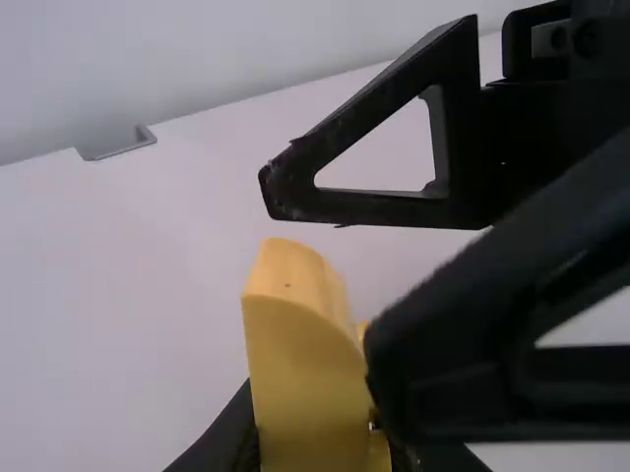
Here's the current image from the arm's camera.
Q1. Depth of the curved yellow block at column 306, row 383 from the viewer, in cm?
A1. 6.3 cm, roughly.

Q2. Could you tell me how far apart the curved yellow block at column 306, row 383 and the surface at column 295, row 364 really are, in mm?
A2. 4 mm

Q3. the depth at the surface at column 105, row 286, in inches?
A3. Estimated at 9.8 in.

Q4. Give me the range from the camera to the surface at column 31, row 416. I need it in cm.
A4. It's 19.2 cm away.

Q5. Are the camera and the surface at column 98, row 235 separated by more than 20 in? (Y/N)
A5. N

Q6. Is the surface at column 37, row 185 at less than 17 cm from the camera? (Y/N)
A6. N

